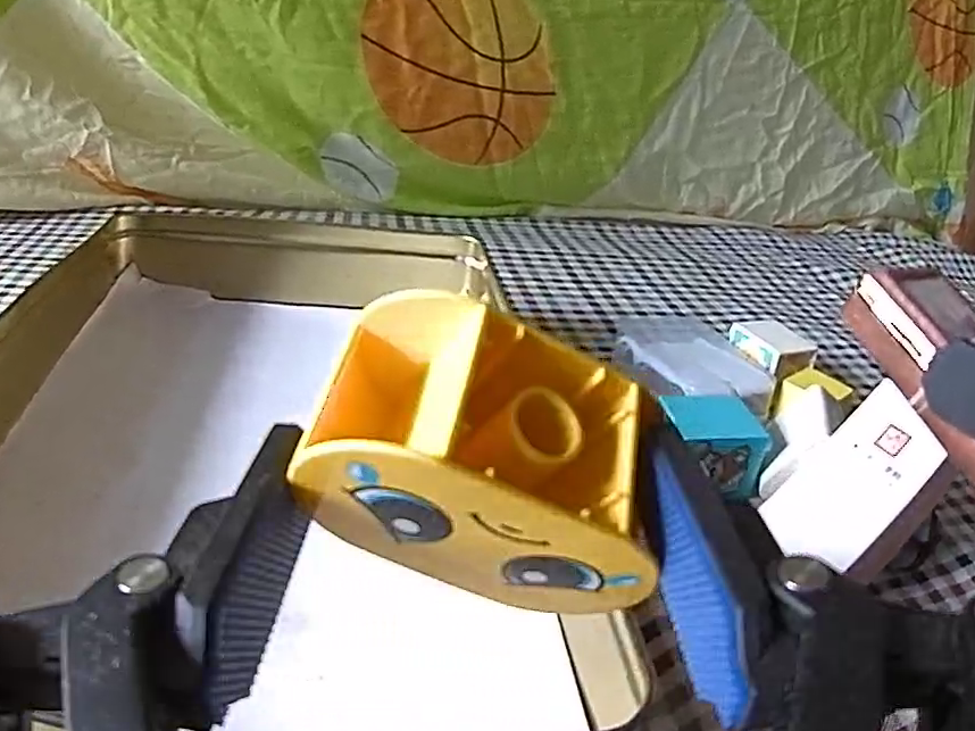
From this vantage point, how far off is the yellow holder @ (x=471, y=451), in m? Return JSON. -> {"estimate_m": 0.094}
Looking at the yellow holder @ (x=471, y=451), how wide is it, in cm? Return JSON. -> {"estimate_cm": 5.1}
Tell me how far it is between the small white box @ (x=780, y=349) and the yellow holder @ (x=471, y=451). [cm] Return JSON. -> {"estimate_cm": 27.6}
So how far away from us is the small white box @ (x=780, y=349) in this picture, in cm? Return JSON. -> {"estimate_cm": 32.2}
